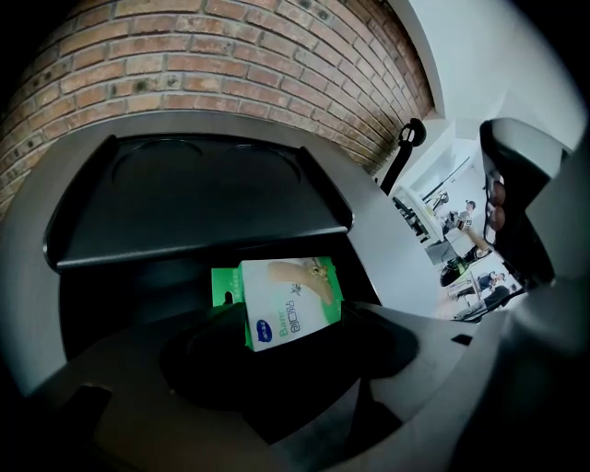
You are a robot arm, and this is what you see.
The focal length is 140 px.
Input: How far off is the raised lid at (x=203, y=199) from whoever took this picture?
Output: 0.086 m
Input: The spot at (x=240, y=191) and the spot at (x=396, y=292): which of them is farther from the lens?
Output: the spot at (x=396, y=292)
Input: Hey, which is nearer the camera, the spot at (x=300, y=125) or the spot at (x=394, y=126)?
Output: the spot at (x=300, y=125)
